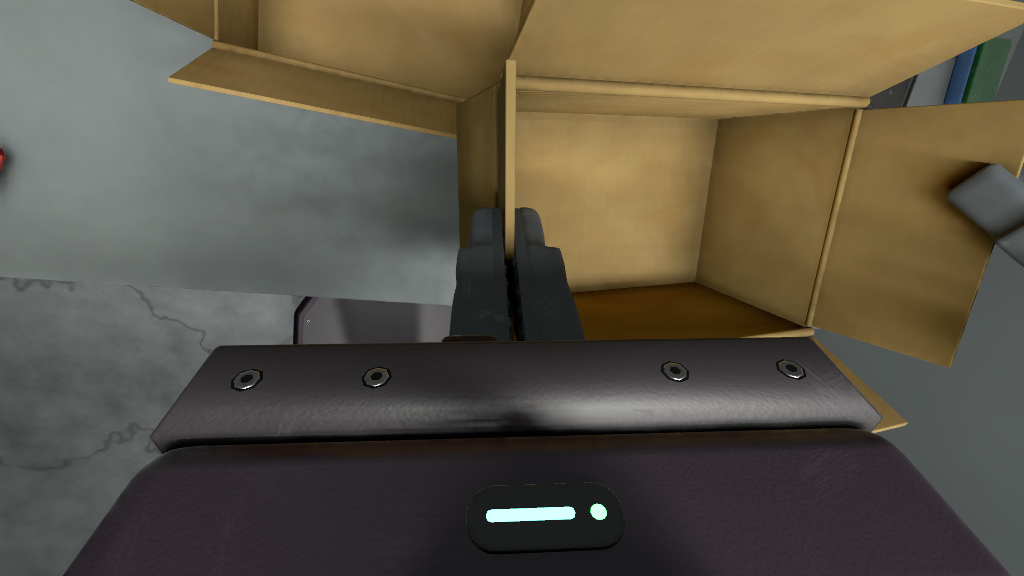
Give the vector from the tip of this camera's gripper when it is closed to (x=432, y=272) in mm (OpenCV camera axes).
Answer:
(-97, 2, 372)

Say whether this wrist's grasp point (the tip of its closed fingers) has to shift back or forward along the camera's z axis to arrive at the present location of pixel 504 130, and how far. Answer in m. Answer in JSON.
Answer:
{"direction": "back", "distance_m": 0.036}

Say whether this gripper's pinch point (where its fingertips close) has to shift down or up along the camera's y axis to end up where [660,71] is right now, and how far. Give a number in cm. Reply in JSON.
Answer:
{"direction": "up", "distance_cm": 7.3}

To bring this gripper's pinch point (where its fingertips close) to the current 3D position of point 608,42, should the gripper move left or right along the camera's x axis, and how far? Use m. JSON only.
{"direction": "right", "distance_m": 0.039}

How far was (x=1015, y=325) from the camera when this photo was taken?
2.827 ft

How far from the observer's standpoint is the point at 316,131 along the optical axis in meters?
0.452

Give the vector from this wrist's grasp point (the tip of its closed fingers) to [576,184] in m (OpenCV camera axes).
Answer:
(0.050, -0.055, 0.155)

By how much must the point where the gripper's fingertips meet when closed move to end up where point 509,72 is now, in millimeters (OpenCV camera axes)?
(2, -38, -44)

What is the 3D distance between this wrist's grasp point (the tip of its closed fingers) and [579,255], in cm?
18.2

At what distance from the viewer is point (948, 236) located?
0.711 ft

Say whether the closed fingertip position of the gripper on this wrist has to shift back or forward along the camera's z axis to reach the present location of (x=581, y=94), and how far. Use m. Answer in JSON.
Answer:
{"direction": "forward", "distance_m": 0.041}

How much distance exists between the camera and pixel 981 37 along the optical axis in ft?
0.610

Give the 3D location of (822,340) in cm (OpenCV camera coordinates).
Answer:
(88.3, 14.9, 121.8)

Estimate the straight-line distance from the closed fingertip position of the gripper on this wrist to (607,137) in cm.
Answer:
19.0

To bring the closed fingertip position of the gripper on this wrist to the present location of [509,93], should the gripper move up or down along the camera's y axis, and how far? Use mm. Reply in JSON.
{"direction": "up", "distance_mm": 33}

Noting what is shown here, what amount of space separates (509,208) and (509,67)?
38 millimetres

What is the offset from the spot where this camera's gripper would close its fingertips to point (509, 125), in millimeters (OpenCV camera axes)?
(2, -25, -40)

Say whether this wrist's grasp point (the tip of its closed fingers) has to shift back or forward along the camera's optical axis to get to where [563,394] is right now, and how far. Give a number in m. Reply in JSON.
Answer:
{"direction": "back", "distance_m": 0.094}
